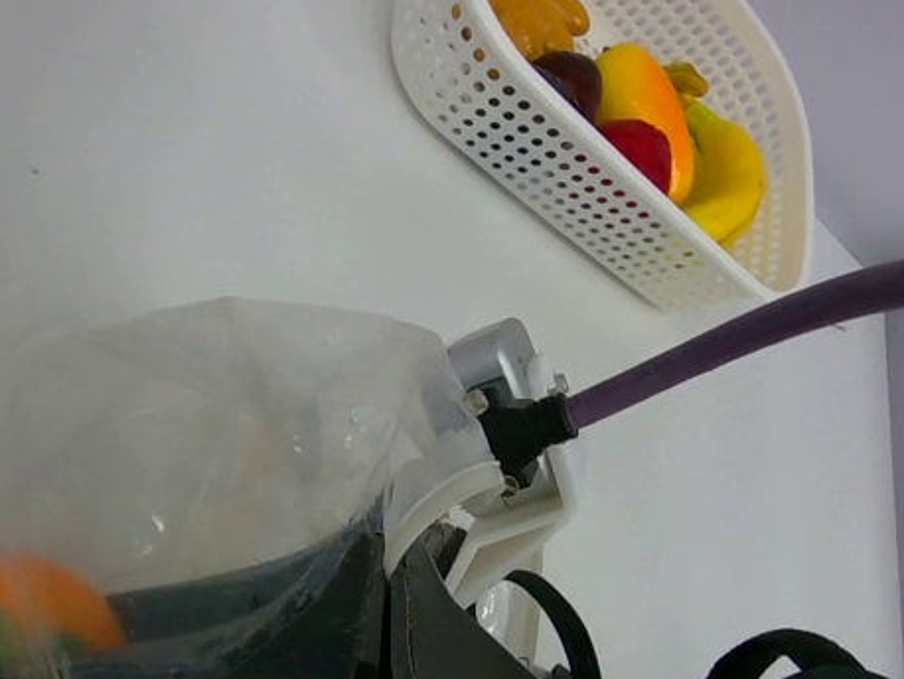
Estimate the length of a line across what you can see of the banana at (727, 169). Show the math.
Real size ≈ 4.5 cm
Opposite edges: (695, 169), (762, 169)
Size in the image = 762 − 695 = 67 px
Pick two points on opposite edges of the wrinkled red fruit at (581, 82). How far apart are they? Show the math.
Real size ≈ 3.9 cm
Opposite edges: (552, 54), (599, 99)
Size in the image = √((599 − 552)² + (99 − 54)²) = 65 px
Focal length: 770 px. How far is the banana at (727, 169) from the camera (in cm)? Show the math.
Depth = focal length × real size / size in the image = 770 × 4.5 / 67 = 51.7 cm
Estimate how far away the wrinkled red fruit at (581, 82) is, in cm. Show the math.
Depth = focal length × real size / size in the image = 770 × 3.9 / 65 = 46.2 cm
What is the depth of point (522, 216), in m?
0.49
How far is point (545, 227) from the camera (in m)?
0.50
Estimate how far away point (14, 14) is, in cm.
30.9
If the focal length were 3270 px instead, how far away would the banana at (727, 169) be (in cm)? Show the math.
Depth = focal length × real size / size in the image = 3270 × 4.5 / 67 = 219.6 cm
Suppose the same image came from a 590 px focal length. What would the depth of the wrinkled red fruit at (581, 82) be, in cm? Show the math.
Depth = focal length × real size / size in the image = 590 × 3.9 / 65 = 35.4 cm
